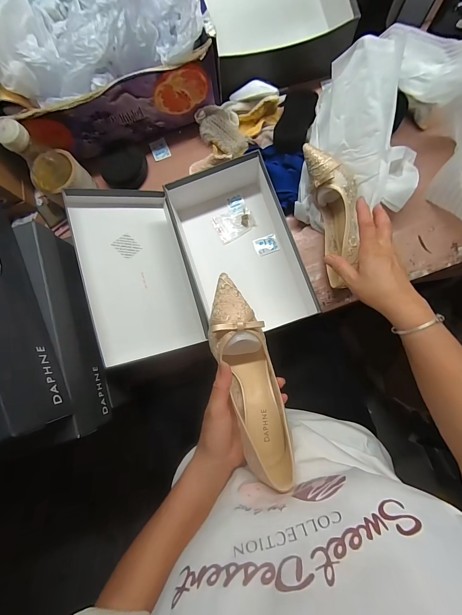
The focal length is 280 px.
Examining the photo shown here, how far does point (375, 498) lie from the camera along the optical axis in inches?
8.97

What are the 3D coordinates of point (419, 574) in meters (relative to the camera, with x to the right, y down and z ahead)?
(0.120, 0.171, 0.174)

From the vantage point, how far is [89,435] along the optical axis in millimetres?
357

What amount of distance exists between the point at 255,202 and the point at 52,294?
0.393 m

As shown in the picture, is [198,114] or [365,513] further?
[198,114]

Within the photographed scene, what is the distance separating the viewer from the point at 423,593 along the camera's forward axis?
0.539 feet

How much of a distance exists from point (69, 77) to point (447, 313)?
1.284 meters

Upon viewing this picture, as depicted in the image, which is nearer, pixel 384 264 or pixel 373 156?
pixel 384 264

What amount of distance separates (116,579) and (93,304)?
0.346 metres

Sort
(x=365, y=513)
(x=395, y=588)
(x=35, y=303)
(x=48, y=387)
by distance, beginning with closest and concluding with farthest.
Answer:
(x=395, y=588), (x=365, y=513), (x=48, y=387), (x=35, y=303)

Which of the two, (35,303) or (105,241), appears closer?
(35,303)

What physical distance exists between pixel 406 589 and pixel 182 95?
2.261 ft

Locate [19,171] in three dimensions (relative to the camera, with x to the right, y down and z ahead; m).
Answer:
(-0.416, -0.267, 0.549)

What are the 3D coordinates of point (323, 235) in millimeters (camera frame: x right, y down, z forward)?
(176, -136, 539)

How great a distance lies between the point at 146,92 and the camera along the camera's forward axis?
19.15 inches

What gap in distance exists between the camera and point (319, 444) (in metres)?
0.348

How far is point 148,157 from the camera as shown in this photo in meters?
0.593

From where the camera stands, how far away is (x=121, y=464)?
384 mm

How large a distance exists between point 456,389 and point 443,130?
0.513 meters

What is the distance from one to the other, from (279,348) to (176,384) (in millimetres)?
198

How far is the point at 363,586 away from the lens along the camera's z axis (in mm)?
175

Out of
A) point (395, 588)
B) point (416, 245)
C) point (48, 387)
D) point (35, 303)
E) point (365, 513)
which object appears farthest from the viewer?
point (416, 245)

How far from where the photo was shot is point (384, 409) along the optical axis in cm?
99.7
